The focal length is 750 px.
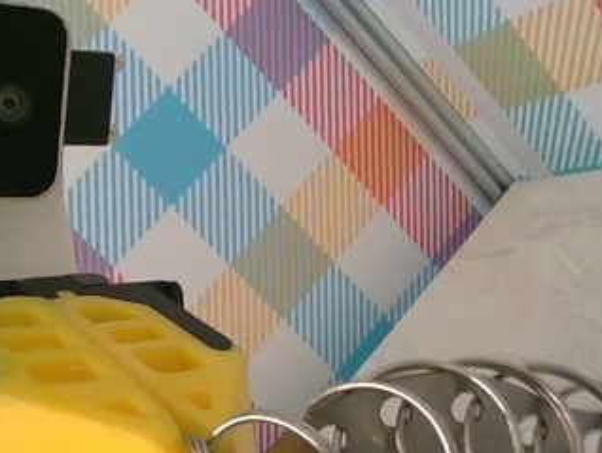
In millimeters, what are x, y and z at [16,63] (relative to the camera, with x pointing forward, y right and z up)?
(152, -60, 34)

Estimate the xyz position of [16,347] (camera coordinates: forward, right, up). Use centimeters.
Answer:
(12.1, -4.8, -2.1)

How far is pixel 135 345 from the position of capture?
125mm

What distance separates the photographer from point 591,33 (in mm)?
671

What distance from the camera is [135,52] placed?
2.493 feet

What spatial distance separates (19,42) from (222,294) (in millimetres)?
643

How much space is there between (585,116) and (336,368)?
35.7 cm

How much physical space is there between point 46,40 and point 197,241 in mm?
626

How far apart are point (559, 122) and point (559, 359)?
11.49 inches

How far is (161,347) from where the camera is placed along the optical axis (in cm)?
12.6

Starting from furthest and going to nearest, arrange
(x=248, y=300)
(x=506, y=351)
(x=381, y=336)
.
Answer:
(x=381, y=336), (x=248, y=300), (x=506, y=351)

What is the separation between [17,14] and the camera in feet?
0.49

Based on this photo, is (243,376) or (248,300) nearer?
(243,376)

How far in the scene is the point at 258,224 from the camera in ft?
2.64

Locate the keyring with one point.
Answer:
(512, 444)

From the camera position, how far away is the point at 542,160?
842 mm

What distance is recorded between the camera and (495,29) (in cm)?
74.2

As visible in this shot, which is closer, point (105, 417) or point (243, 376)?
point (105, 417)
